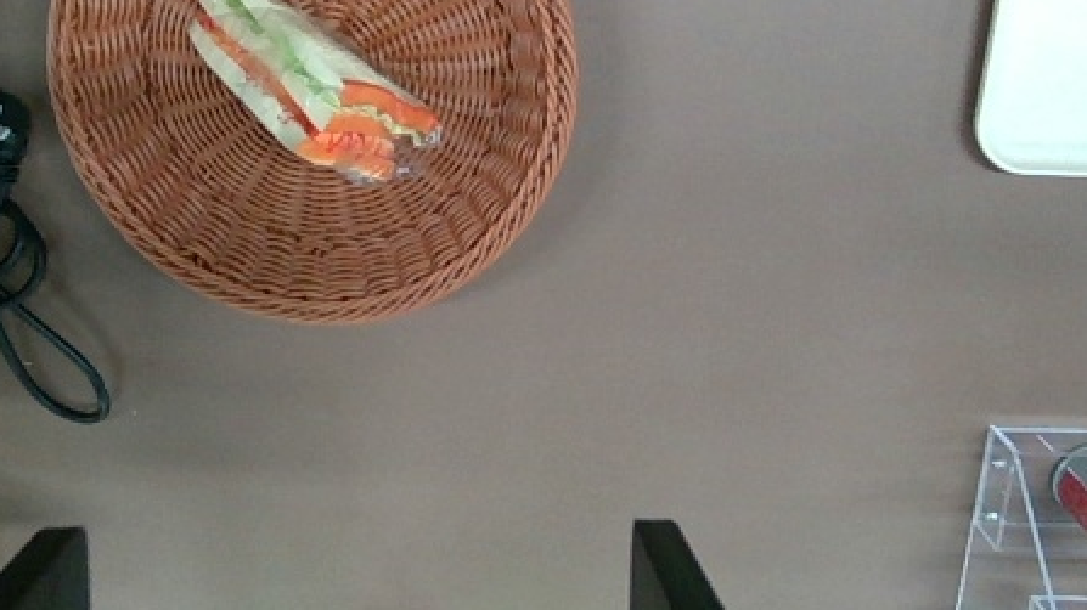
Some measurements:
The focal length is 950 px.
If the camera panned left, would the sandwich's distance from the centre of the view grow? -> No
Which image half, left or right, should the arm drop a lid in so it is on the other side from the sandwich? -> Right
